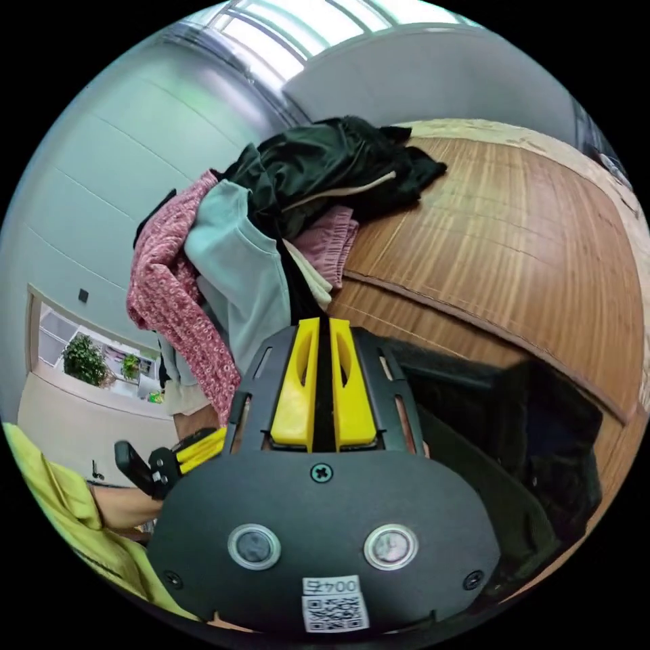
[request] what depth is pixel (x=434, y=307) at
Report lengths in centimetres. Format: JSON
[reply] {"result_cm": 25.1}
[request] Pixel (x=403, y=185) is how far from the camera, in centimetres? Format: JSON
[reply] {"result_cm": 33.0}
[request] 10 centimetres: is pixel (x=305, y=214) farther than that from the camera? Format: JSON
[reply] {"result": true}
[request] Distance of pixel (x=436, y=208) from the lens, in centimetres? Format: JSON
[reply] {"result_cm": 30.4}
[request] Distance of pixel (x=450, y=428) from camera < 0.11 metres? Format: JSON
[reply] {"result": false}
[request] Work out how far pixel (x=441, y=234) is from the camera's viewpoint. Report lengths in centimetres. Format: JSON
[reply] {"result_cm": 28.1}
